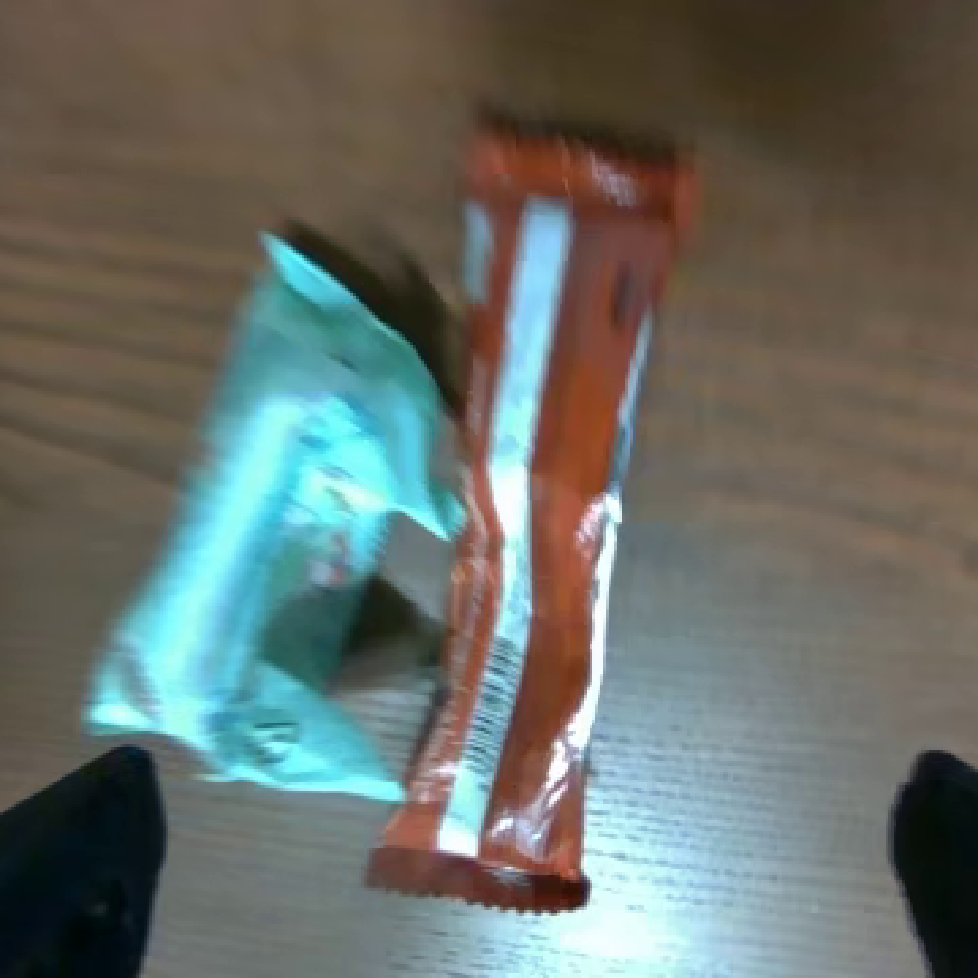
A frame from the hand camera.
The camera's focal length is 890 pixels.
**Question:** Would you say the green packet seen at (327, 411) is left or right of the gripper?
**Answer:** left

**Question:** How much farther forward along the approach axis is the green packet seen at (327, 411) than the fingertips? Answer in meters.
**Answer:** 0.090 m

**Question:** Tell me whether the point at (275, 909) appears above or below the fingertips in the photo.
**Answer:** below

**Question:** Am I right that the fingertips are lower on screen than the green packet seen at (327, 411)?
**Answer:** yes

